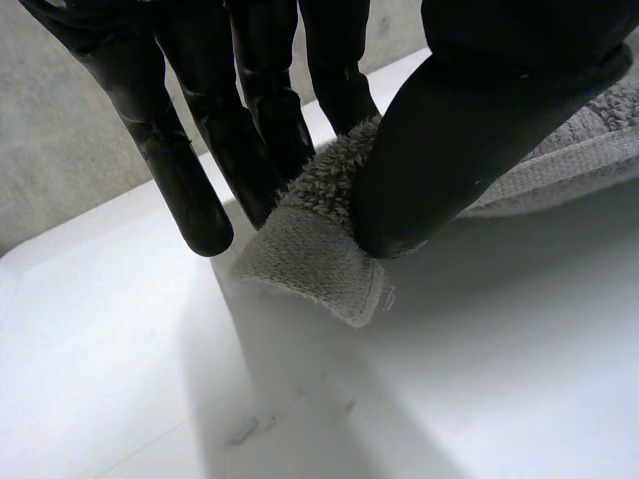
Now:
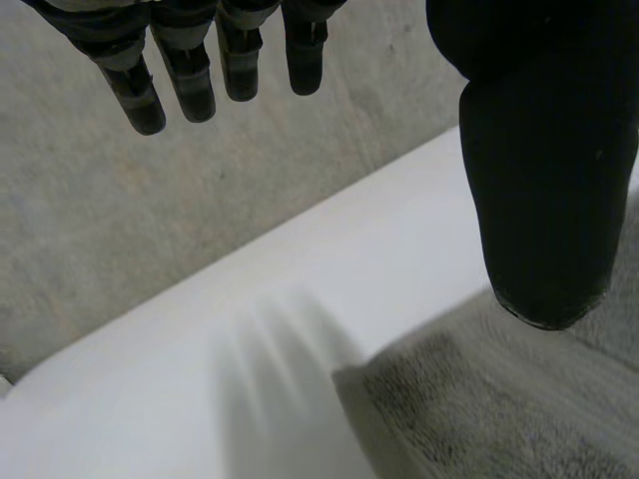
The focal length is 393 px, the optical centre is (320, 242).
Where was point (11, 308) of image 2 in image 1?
out of view
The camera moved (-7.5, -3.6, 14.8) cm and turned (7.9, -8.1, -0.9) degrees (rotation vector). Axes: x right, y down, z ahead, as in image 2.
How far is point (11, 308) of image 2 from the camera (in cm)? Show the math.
In image 1: out of view, so can't triangulate
Depth: about 48.2 cm
